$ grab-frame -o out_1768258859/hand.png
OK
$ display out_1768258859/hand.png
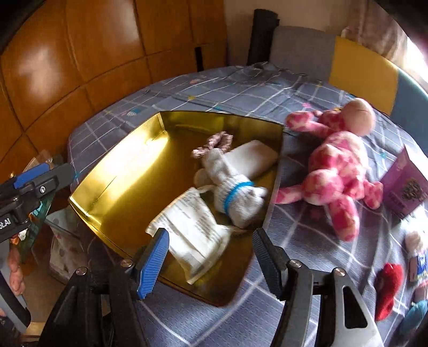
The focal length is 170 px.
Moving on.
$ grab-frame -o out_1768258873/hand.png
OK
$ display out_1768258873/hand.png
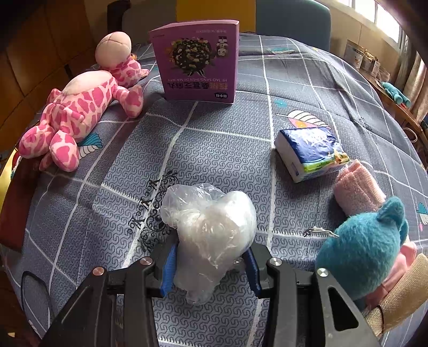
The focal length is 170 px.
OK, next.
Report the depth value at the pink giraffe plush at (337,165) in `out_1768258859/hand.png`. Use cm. approximately 15 cm
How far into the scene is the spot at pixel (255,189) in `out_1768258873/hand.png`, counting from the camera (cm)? approximately 14 cm
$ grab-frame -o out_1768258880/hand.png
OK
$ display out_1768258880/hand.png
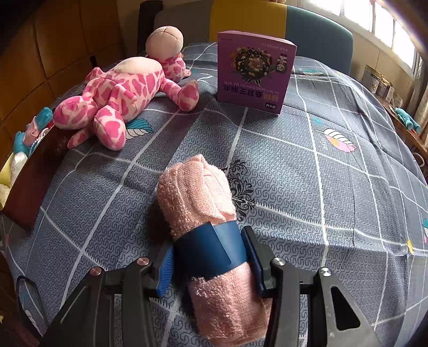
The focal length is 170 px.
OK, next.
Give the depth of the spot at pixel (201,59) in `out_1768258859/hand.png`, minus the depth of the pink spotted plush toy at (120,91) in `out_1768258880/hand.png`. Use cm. 75 cm
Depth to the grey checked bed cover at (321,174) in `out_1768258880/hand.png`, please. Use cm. approximately 16 cm
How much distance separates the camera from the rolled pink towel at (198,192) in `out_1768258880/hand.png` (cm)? approximately 10 cm
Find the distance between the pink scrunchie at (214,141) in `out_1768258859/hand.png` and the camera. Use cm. approximately 27 cm
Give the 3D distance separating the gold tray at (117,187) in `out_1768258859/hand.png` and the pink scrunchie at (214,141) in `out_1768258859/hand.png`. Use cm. approximately 19 cm
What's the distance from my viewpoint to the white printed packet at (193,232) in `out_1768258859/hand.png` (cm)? approximately 16 cm
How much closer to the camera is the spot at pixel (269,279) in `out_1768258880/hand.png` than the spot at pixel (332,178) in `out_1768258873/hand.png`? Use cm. 7 cm
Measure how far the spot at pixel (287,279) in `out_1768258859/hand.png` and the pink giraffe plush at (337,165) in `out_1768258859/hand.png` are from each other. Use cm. approximately 16 cm
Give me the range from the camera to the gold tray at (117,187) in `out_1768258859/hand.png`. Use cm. approximately 26 cm
